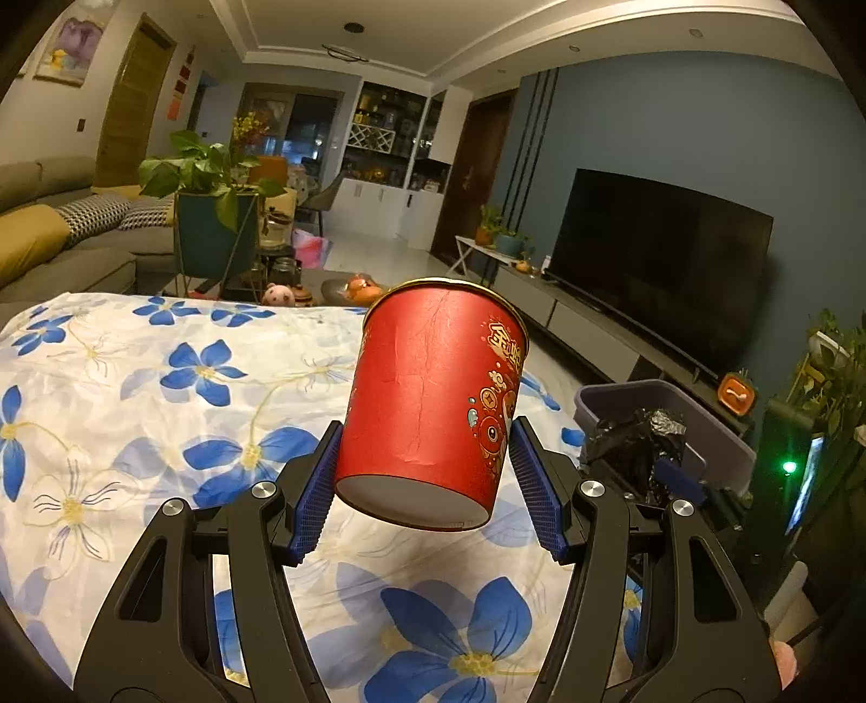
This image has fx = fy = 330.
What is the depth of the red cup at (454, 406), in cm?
11.2
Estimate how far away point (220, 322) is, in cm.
35.2
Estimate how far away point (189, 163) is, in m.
0.343
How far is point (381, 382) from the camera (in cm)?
10.5
